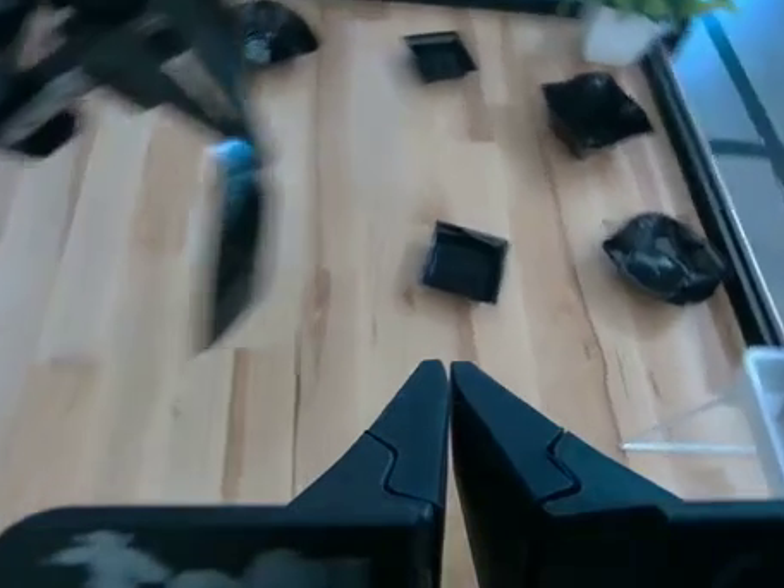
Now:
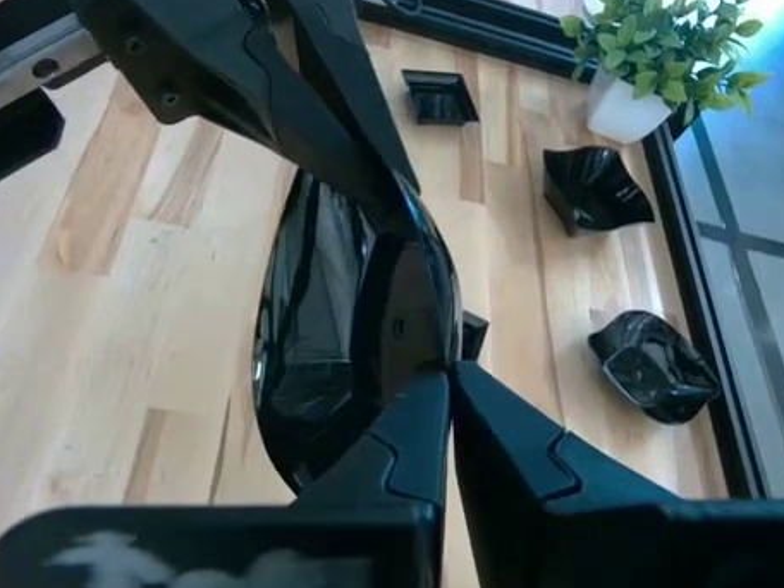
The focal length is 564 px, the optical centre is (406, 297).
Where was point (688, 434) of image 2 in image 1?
[708, 311]
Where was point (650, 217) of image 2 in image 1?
[648, 127]
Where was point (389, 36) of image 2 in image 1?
[389, 9]
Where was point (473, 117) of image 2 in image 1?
[472, 67]
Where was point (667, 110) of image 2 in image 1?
[655, 27]
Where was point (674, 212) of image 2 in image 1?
[675, 120]
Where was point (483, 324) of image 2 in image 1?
[503, 243]
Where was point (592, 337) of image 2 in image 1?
[607, 244]
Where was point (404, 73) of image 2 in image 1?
[406, 39]
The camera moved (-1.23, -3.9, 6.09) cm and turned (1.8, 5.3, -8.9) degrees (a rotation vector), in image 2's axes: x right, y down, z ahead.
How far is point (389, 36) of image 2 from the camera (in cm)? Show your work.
Match in image 1: (389, 9)
Lens distortion: small
With the camera's turn undone = (389, 9) rotated by (-1.8, -5.3, 8.9) degrees = (380, 27)
Disparity in x = 380 - 389 = -9 px, too small to triangulate
Depth ~ 55.0 cm
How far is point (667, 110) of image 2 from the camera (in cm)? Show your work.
Match in image 1: (655, 27)
Lens distortion: small
With the camera's turn undone = (655, 27) rotated by (-1.8, -5.3, 8.9) degrees = (627, 94)
Disparity in x = 627 - 667 = -40 px
Pixels from centre = 627 - 406 = 221 px
Depth = (focal length * move right - pixels from centre * move ahead) / disparity = (564 * (-1.23) - 221 * 6.09) / (-40) = (-693.72 - 1345.89) / (-40) = -2039.61 / (-40) = 51.0 cm
